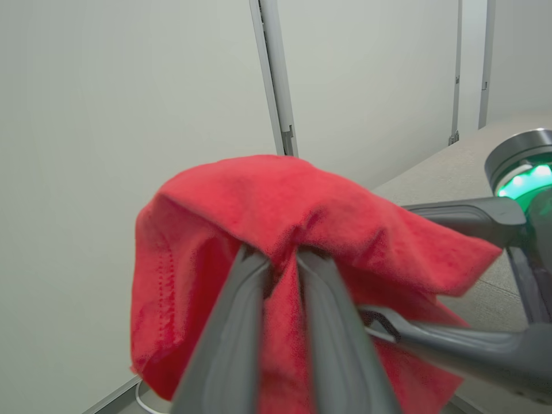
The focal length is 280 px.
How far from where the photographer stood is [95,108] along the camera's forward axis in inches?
19.28

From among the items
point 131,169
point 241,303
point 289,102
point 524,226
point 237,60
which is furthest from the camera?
point 289,102

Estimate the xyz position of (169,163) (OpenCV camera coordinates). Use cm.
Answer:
(-21.9, -9.1, 59.0)

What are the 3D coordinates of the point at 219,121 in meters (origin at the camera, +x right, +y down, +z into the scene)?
(-0.126, -0.195, 0.634)

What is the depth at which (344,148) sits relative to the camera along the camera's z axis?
3.015 feet

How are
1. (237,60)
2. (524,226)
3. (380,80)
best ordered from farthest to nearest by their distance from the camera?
1. (380,80)
2. (237,60)
3. (524,226)

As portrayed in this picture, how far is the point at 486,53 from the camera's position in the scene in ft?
3.82

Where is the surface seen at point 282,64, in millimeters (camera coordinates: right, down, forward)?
(16, -360, 693)

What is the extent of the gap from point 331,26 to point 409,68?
45.8 cm

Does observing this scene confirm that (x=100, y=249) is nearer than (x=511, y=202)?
No

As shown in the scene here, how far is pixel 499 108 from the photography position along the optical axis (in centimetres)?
123.2

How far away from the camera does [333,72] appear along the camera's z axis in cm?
80.3

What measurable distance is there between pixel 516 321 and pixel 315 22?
771mm

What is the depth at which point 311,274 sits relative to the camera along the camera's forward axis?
2.90 inches

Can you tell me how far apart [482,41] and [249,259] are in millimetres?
1604

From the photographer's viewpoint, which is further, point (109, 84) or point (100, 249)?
point (100, 249)

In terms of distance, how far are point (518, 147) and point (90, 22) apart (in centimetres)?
60.2

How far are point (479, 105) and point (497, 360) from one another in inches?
63.61

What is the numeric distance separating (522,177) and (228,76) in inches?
23.93

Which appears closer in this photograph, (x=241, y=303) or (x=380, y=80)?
(x=241, y=303)

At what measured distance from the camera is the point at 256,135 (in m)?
0.70

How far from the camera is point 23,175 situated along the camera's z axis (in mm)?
453

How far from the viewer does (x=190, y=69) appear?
0.57 meters
